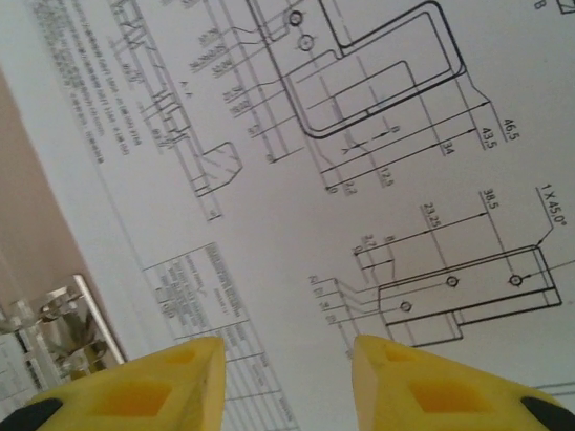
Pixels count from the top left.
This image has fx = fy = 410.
1. The spot at x=148, y=112 is how far from the camera?
13.3 centimeters
2. The spot at x=220, y=317 is how far from the camera?
14.1 centimeters
3. The spot at x=454, y=145 is how far from the camera?
9.7 centimeters
4. The spot at x=97, y=206 is how far from the camera?
15.5 centimeters
5. The spot at x=349, y=68 is how far from the camera?
10.3 centimeters
